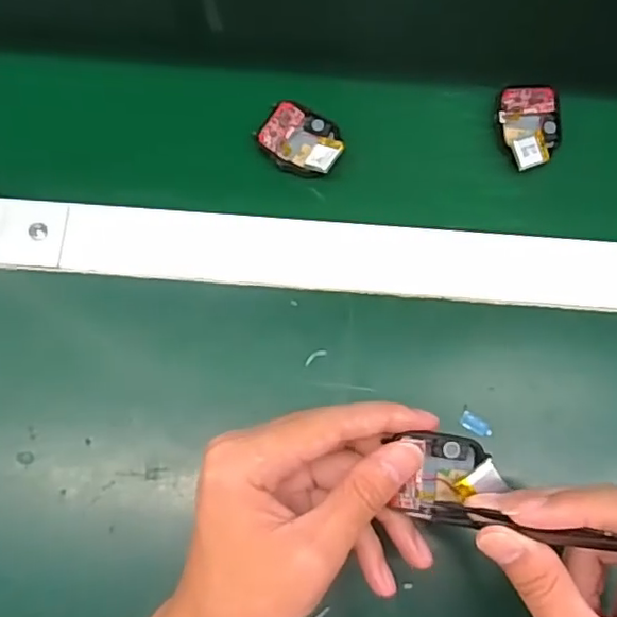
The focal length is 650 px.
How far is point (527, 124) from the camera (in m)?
0.378
